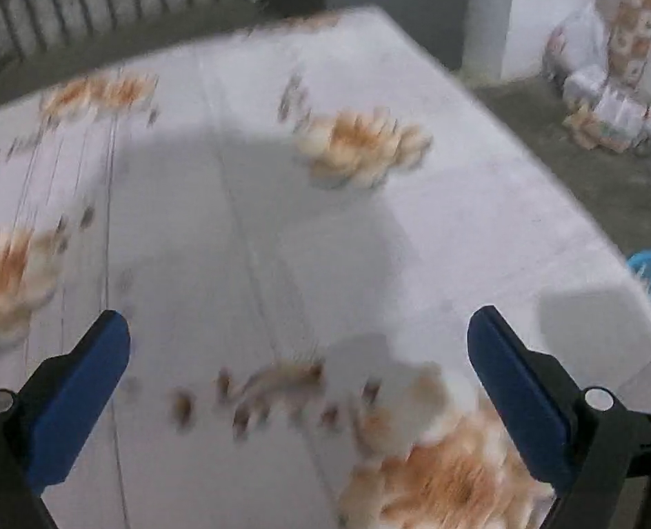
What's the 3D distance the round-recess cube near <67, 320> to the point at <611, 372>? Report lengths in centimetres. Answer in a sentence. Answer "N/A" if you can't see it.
N/A
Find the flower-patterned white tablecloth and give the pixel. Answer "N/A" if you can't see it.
<228, 206>
